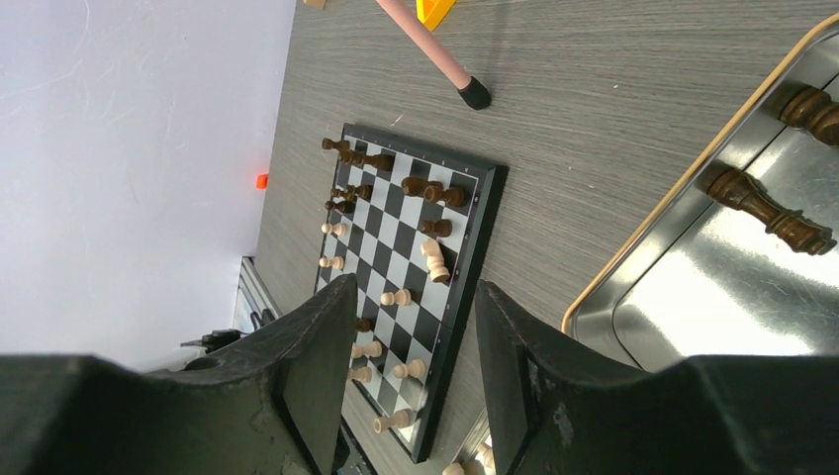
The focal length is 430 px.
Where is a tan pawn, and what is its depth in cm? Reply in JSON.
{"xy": [397, 421], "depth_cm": 40.2}
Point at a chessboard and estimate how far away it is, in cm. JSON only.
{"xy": [400, 370], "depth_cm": 39.6}
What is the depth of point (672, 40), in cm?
24.4
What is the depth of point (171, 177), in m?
0.82
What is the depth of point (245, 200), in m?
0.91
